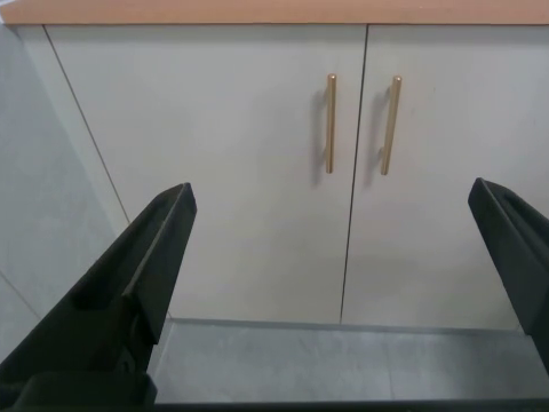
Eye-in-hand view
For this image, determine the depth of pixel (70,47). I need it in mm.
501 mm
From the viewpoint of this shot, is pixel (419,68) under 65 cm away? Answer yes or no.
yes
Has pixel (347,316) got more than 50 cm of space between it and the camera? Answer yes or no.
yes
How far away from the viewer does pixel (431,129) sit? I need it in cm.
50.4 cm
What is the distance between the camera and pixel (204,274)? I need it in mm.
784 mm
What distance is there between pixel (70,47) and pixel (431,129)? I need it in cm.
49.8 cm
